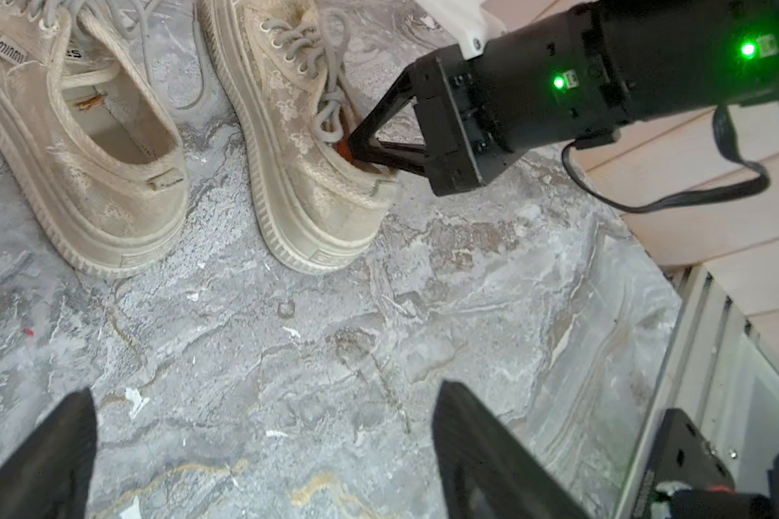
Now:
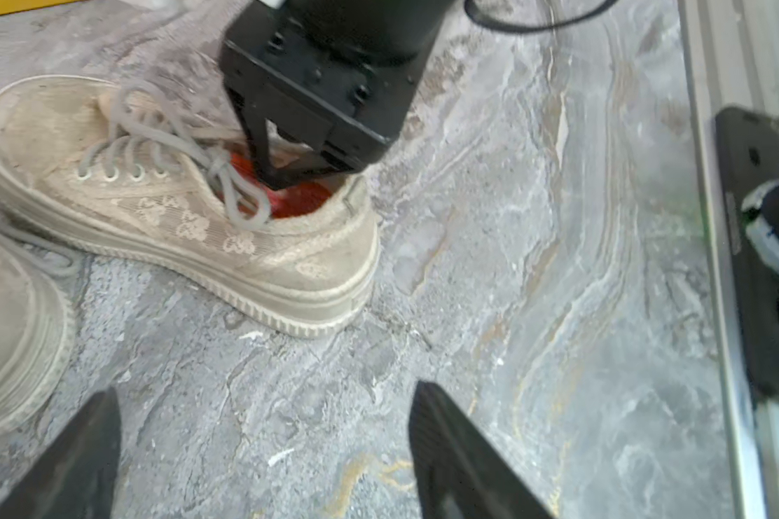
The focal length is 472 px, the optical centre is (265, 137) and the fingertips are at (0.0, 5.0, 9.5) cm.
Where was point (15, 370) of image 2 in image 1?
[153, 242]
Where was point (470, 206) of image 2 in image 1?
[478, 350]
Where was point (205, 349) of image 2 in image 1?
[257, 318]
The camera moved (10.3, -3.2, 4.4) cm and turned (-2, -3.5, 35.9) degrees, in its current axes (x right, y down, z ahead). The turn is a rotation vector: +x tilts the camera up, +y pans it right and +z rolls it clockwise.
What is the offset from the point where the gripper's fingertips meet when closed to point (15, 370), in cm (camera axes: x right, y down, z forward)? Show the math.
In image 1: (153, 242)
Lens distortion: small
Without the rotation = (153, 242) rotated by (2, 3.5, -35.9) degrees = (258, 261)
Parallax in x = 258 - 15 = 243 px
Pixels from centre = 258 - 265 = -7 px
Depth = (focal length * move right - pixels from centre * move ahead) / parallax = (472 * 10.3 - (-7) * 4.4) / 243 = (4861.6 - (-30.8)) / 243 = 4892.4 / 243 = 20.1 cm
Right of the camera ≈ -10.7 cm
Down from the camera ≈ 9.3 cm
From the fingertips = (right, down, depth) - fingertips = (-10.7, 9.3, 20.1) - (0.0, 5.0, 9.5) = (-10.7, 4.3, 10.6) cm
Between the fingers? no
